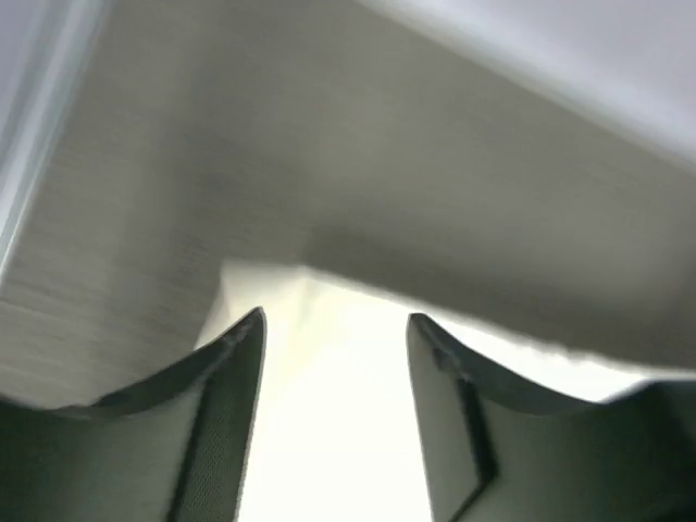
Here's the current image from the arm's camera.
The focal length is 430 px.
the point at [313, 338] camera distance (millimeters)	354
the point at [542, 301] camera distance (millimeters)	383
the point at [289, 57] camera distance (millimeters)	326
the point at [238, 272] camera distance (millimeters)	339
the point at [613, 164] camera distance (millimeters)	378
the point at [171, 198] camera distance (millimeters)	324
